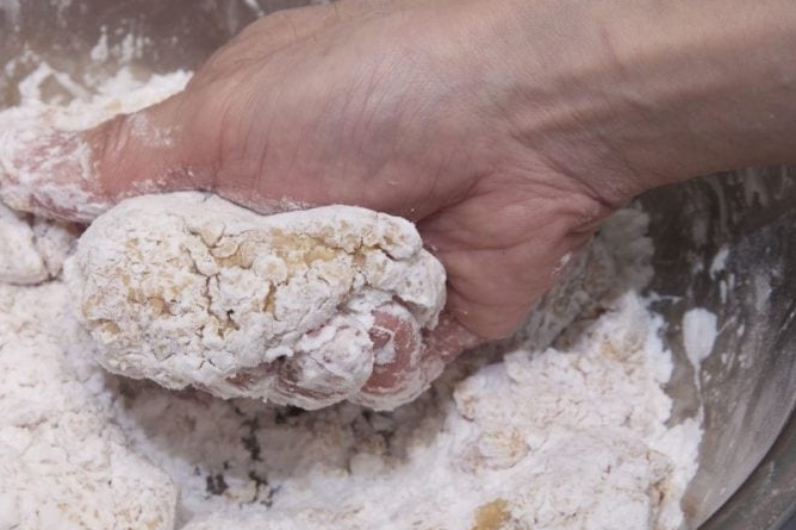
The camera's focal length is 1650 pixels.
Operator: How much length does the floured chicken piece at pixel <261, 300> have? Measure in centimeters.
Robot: about 8.0 cm
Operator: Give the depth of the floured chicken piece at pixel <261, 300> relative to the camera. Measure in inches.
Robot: about 13.7 in
